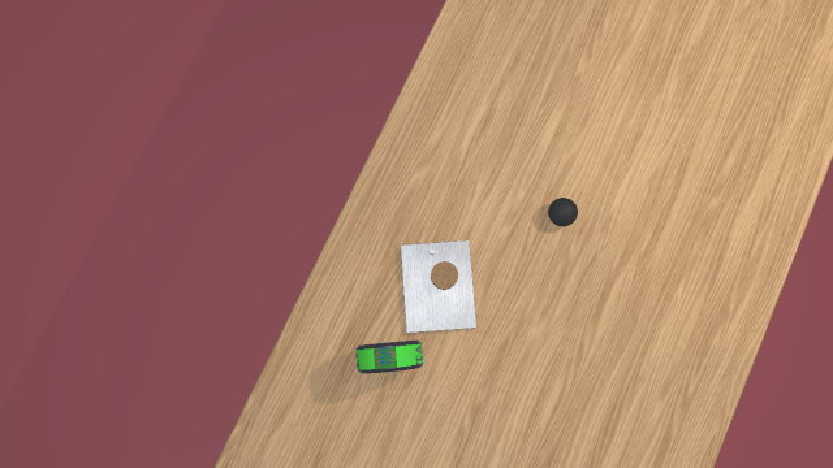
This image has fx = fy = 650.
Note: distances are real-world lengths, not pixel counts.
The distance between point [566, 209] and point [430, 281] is 8.1 inches.
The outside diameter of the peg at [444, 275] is 1.5 inches.
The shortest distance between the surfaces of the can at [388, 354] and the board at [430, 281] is 0.4 inches.
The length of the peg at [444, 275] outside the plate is 0.6 inches.
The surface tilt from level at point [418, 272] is 0 deg.
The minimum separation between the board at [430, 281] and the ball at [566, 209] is 4.5 inches.
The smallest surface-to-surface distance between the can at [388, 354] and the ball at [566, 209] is 9.5 inches.
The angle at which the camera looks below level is 81 deg.
